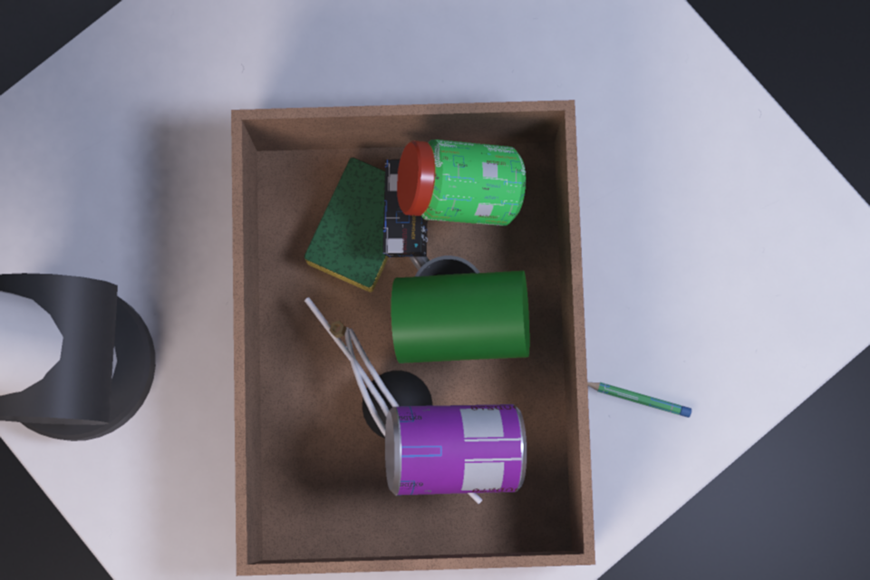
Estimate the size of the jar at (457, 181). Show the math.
Physical size ≈ 10.9 cm
Edge pixels: (398, 176), (523, 187)
Apparent size = √((523 − 398)² + (187 − 176)²) = 125 px
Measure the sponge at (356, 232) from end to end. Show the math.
Physical size ≈ 10.7 cm
Edge pixels: (337, 276), (384, 172)
Apparent size = √((384 − 337)² + (276 − 172)²) = 114 px
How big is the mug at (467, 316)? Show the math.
Physical size ≈ 11.4 cm
Edge pixels: (391, 320), (528, 313)
Apparent size = √((528 − 391)² + (320 − 313)²) = 137 px
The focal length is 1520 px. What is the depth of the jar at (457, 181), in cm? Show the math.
Distance from the camera = focal length × physical size ÷ apparent size = 1520 × 10.9 ÷ 125 = 132.5 cm
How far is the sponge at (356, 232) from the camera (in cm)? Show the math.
Distance from the camera = focal length × physical size ÷ apparent size = 1520 × 10.7 ÷ 114 = 142.7 cm
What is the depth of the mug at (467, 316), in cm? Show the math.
Distance from the camera = focal length × physical size ÷ apparent size = 1520 × 11.4 ÷ 137 = 126.5 cm
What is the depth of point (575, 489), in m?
1.34
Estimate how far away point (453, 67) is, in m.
1.46
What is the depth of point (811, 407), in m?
2.15
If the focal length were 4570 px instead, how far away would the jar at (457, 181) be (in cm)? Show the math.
Distance from the camera = focal length × physical size ÷ apparent size = 4570 × 10.9 ÷ 125 = 398.5 cm
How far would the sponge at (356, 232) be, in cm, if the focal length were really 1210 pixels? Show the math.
Distance from the camera = focal length × physical size ÷ apparent size = 1210 × 10.7 ÷ 114 = 113.6 cm
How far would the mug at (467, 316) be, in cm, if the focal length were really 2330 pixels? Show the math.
Distance from the camera = focal length × physical size ÷ apparent size = 2330 × 11.4 ÷ 137 = 193.9 cm
